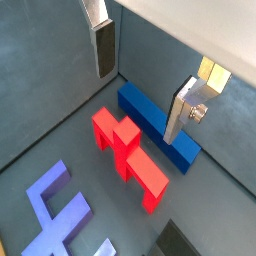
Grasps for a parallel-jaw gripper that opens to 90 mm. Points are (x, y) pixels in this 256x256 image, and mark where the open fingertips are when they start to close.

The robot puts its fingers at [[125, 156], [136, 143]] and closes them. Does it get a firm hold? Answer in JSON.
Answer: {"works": false, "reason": "too_narrow"}

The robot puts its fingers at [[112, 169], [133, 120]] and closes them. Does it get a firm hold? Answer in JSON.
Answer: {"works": true}

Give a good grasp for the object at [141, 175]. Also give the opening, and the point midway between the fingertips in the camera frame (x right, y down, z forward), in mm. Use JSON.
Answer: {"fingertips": [[107, 161], [144, 131]], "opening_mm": 76, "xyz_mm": [4, 21, 260]}

